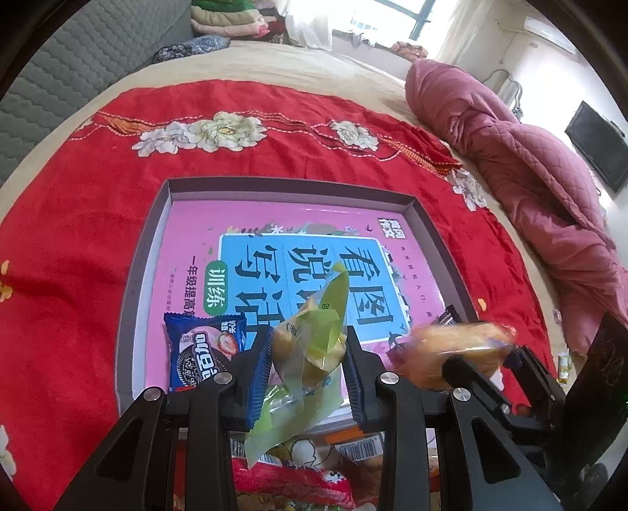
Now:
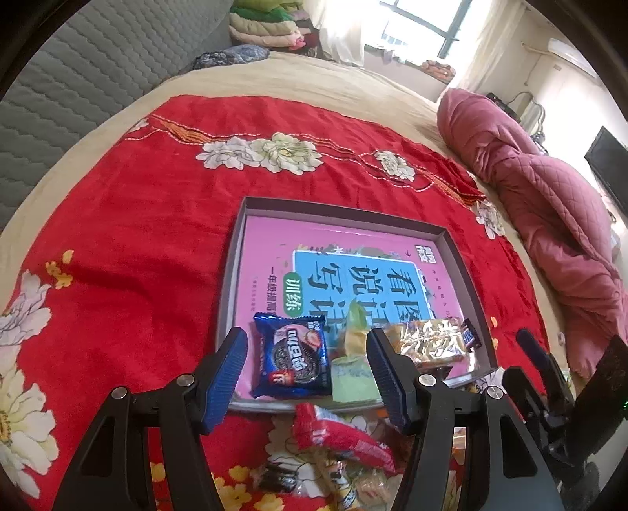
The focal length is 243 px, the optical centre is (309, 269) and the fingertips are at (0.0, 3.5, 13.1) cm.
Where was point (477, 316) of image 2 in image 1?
[460, 299]
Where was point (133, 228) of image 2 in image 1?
[61, 230]
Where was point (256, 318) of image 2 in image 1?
[166, 320]
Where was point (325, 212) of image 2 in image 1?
[263, 186]
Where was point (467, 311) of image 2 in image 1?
[448, 295]
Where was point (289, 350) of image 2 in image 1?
[198, 360]
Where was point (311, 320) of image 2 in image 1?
[226, 320]
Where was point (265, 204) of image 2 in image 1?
[191, 185]
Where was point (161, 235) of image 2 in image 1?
[86, 234]
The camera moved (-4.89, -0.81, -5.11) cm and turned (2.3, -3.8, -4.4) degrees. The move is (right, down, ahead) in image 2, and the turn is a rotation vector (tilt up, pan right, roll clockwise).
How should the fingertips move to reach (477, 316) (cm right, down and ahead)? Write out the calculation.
Same point in image 1: (460, 299)
Lens distortion: too large to triangulate
Depth ≈ 25.9 cm
Right of the camera ≈ 22.1 cm
Down from the camera ≈ 6.1 cm
Offset = (right, down, depth) - fingertips = (22.1, 6.1, 25.9) - (0.0, 3.5, 13.1) = (22.1, 2.6, 12.8) cm
Between the fingers? no
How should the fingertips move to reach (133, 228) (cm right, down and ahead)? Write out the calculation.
Same point in image 1: (61, 230)
Lens distortion: too large to triangulate
Depth ≈ 22.2 cm
Right of the camera ≈ -20.1 cm
Down from the camera ≈ -4.6 cm
Offset = (right, down, depth) - fingertips = (-20.1, -4.6, 22.2) - (0.0, 3.5, 13.1) = (-20.1, -8.1, 9.1) cm
Between the fingers? no
